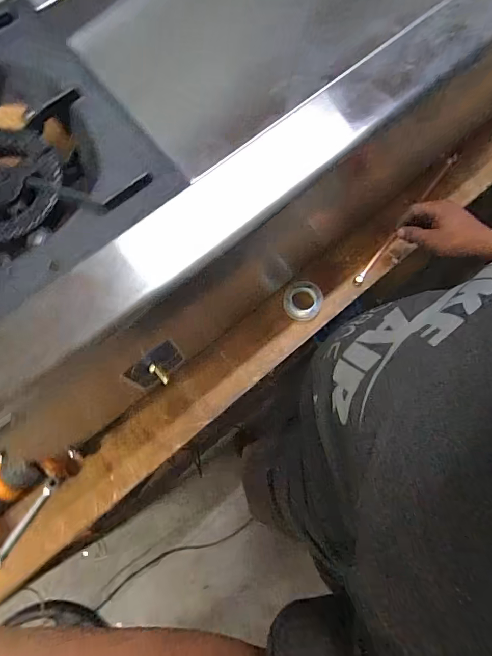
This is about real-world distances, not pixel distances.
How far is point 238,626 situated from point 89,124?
136.7 centimetres

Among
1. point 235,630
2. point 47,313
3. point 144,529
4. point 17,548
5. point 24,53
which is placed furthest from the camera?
point 144,529

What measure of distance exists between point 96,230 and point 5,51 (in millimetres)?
228

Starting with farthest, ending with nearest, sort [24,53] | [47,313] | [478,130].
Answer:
[478,130]
[24,53]
[47,313]

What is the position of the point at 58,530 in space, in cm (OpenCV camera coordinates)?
(-27.2, 29.4, 57.4)

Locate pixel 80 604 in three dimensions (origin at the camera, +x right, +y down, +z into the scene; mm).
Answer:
(-523, 872, 1250)

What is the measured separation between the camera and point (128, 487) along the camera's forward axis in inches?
23.23

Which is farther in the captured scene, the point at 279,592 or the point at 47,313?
the point at 279,592

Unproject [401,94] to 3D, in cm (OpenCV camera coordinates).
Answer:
(16.1, -24.1, 41.0)

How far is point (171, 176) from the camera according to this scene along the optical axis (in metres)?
0.39

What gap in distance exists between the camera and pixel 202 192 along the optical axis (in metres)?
0.39

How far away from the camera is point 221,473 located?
1.30 meters

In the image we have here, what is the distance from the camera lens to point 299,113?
40.4cm

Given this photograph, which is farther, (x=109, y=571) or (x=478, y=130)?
(x=109, y=571)

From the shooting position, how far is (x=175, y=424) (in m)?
0.61

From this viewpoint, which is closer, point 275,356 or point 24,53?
point 24,53

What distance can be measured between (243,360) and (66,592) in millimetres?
1146

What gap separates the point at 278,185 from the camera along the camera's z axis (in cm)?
38.9

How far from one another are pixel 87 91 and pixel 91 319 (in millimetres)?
233

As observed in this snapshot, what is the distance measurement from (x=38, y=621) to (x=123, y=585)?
0.26 metres

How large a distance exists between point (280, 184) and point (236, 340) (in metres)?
0.31

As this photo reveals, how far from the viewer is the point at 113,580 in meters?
1.28

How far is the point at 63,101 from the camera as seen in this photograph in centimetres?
40.6
